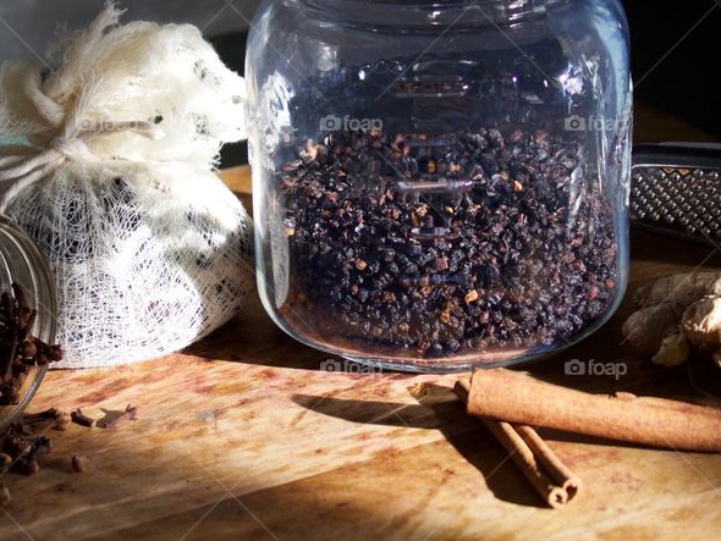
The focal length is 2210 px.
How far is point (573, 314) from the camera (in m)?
0.67
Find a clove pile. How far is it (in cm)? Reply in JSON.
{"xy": [14, 450], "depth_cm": 62.9}
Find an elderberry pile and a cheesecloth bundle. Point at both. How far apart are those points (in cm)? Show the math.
Elderberry pile: at (446, 243), depth ~ 64.8 cm
Cheesecloth bundle: at (115, 181), depth ~ 69.1 cm
Gap across the image ~ 10.3 cm
Depth gap = 69.1 - 64.8 = 4.3 cm
Straight-line distance = sqrt(gap across the image**2 + depth gap**2) = sqrt(10.3**2 + 4.3**2) = 11.2 cm
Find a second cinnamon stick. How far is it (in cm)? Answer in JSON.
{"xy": [596, 412], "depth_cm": 62.5}
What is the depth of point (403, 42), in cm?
65.1
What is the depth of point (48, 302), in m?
0.67
